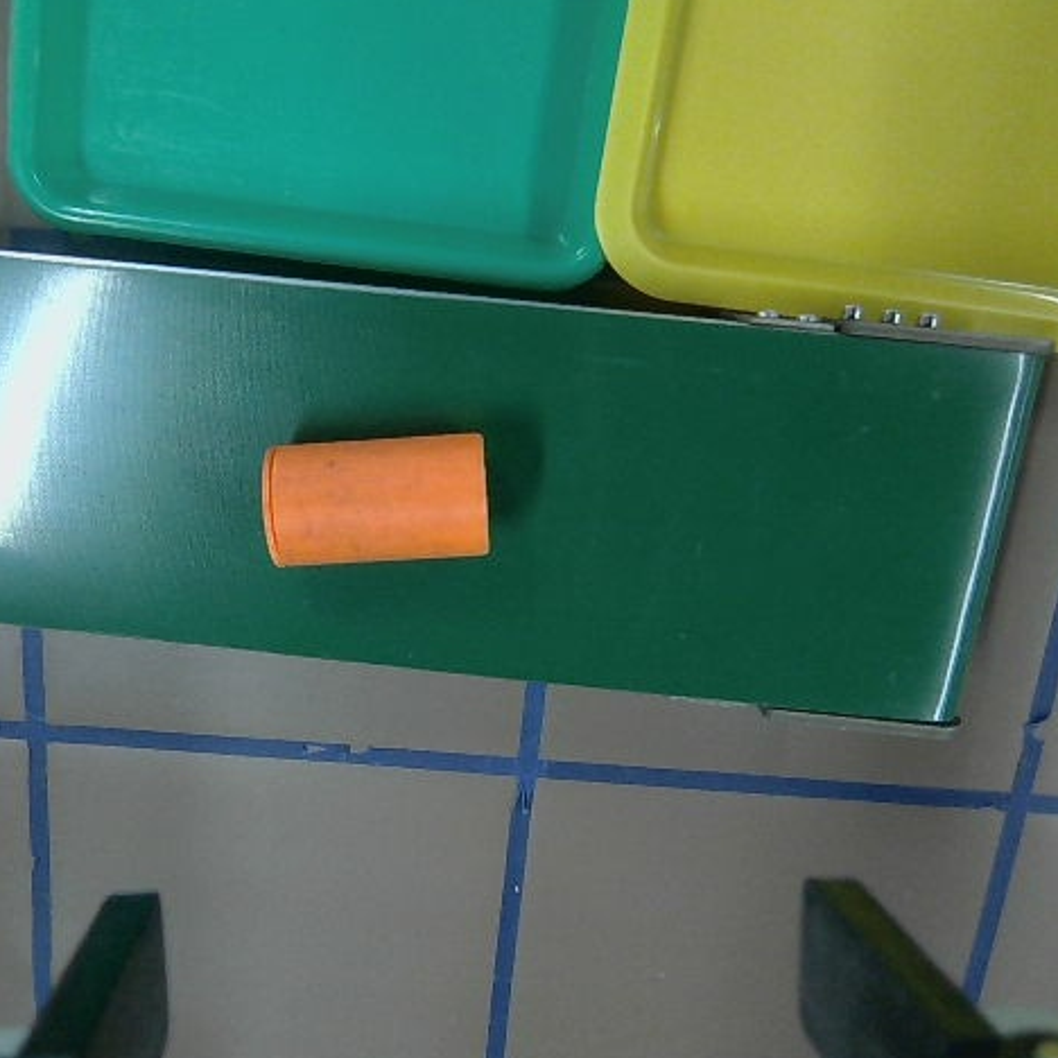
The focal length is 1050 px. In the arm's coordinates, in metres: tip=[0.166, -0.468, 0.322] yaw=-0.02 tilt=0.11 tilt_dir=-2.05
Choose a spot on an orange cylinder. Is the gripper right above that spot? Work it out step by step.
Orange cylinder: at (401, 498)
Going straight down, the gripper lands at: (461, 560)
Gap right in the image ≈ -0.021 m
Gap up in the image ≈ 0.024 m
Image right, in the arm's axes = (cos(yaw), sin(yaw)) = (cos(-0.02), sin(-0.02)) = (1.000, -0.020)
Image up, in the arm's axes = (-sin(yaw), cos(yaw)) = (0.020, 1.000)
Move = gap right × image right + gap up × image up = -0.021 × (1.000, -0.020) + 0.024 × (0.020, 1.000) = (-0.021, 0.024) m
New position = tip + move = (0.166, -0.468) + (-0.021, 0.024) = (0.145, -0.444) m
Length of the move = √((-0.021)² + 0.024²) = 0.032 m
Lined up (within 0.02 m)? 0.032 ≥ 0.02, so no
